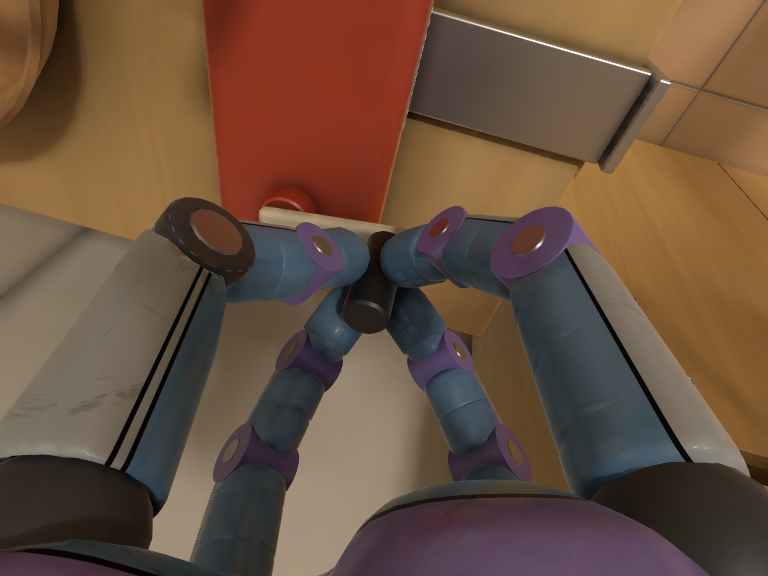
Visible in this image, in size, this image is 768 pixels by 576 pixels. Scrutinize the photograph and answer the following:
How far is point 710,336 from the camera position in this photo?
0.45 metres

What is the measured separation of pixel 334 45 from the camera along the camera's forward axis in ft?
0.49

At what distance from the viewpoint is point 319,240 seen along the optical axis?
0.13 m

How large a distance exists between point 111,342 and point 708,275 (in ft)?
2.20

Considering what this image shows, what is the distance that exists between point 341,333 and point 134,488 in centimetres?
11.1

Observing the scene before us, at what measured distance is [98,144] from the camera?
236mm

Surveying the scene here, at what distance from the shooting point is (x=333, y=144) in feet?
0.58

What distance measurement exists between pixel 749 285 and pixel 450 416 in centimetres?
60.8

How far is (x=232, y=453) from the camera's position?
0.464ft

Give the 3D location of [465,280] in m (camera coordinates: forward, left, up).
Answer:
(0.120, -0.024, 0.002)

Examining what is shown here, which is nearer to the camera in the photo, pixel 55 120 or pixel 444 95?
pixel 444 95

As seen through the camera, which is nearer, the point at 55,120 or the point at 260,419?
the point at 260,419

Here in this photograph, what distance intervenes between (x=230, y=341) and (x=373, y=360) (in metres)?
0.24

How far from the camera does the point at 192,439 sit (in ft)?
1.83

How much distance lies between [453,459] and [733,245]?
0.69 meters

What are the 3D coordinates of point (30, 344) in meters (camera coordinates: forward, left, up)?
(0.605, 0.520, -0.083)

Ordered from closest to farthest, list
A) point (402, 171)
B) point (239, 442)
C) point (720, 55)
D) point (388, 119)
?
1. point (239, 442)
2. point (388, 119)
3. point (402, 171)
4. point (720, 55)

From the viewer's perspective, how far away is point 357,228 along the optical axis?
181 mm

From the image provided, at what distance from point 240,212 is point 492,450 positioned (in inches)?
6.39

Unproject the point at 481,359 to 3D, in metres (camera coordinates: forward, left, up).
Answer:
(0.677, -0.161, -0.118)

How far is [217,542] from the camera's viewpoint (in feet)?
0.38

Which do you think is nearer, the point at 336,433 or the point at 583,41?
the point at 583,41

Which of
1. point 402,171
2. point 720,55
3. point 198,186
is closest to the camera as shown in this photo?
point 402,171
